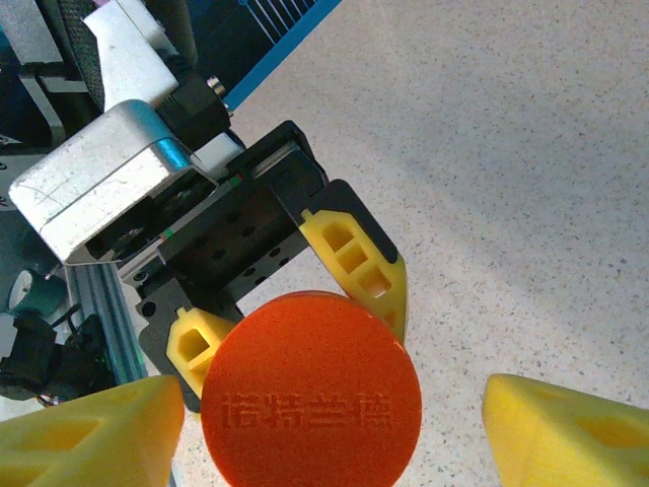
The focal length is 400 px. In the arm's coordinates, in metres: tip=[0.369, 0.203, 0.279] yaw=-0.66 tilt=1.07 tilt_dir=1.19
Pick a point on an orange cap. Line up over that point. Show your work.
Orange cap: at (311, 403)
Where the gripper would land: (331, 395)
Gap right in the image ≈ 0.000 m
Gap up in the image ≈ -0.003 m
Image right, in the arm's axes = (cos(yaw), sin(yaw)) = (cos(-0.66), sin(-0.66)) = (0.790, -0.613)
Image up, in the arm's axes = (-sin(yaw), cos(yaw)) = (0.613, 0.790)
Move = gap right × image right + gap up × image up = 0.000 × (0.790, -0.613) + (-0.003) × (0.613, 0.790) = (-0.002, -0.002) m
Goal = tip + move = (0.369, 0.203) + (-0.002, -0.002) = (0.367, 0.201) m
Length of the move = √((-0.002)² + (-0.002)²) = 0.003 m
Lined up to begin with (within 0.02 m)? 0.003 < 0.02, so yes
